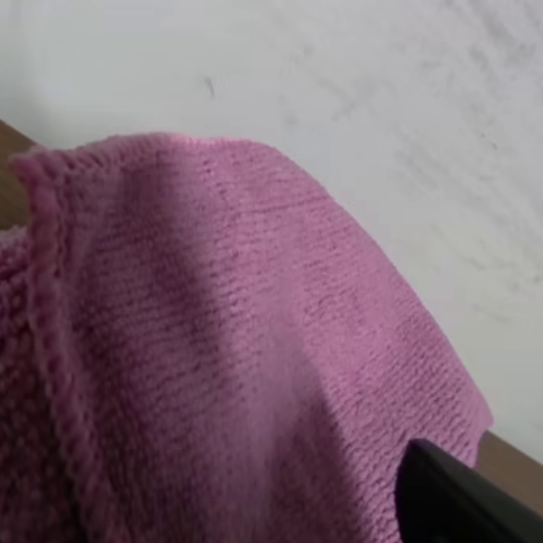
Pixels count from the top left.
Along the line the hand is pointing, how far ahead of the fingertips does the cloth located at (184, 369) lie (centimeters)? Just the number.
1.0
